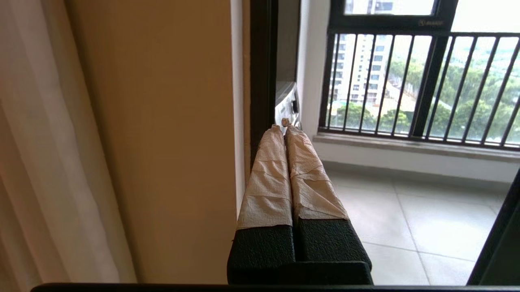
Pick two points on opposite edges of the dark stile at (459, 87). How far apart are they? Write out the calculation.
Actual span: about 85.9 cm
Edges: (444, 140), (475, 37)
Apparent span = sqrt((475 - 444)^2 + (140 - 37)^2) = 108 px
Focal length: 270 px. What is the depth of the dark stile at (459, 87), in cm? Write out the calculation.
Depth = focal length * actual span / apparent span = 270 * 85.9 / 108 = 214.8 cm
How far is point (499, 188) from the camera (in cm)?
219.6
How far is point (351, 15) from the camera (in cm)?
214.1
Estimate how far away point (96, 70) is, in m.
0.500
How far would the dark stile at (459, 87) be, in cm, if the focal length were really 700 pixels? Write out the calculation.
Depth = focal length * actual span / apparent span = 700 * 85.9 / 108 = 556.8 cm
